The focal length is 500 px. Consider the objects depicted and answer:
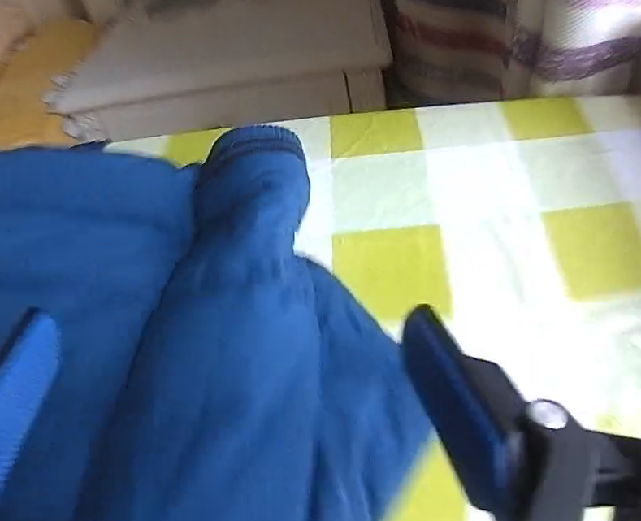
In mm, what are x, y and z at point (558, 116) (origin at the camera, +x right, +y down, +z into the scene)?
(157, -85, 289)

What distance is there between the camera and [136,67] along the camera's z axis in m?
0.699

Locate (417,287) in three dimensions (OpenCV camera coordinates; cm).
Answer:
(4.7, 1.4, 23.9)

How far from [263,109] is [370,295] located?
0.511 meters

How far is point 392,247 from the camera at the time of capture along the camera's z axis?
25.5 centimetres

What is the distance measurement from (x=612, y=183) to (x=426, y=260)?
125 mm

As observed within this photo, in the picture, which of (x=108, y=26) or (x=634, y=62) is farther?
(x=108, y=26)

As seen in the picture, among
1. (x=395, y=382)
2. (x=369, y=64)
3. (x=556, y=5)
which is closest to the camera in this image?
(x=395, y=382)

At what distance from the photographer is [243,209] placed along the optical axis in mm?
209

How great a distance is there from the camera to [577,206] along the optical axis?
0.819 feet

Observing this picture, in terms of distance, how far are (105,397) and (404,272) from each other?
14.9 centimetres

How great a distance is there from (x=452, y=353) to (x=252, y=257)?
0.111 m

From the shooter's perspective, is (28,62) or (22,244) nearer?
(22,244)

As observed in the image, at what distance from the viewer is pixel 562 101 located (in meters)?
0.297

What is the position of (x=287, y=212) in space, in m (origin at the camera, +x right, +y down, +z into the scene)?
(-0.014, -0.021, 0.214)

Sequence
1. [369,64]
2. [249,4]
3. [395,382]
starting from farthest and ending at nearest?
[249,4], [369,64], [395,382]

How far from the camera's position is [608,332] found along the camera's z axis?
20.7 cm

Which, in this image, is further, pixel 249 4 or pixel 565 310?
pixel 249 4

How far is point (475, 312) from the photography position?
226 mm

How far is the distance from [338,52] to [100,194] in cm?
49.3

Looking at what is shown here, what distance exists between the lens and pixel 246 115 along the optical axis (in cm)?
69.5

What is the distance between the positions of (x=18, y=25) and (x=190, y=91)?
546 millimetres

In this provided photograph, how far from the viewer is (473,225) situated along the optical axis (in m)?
0.255
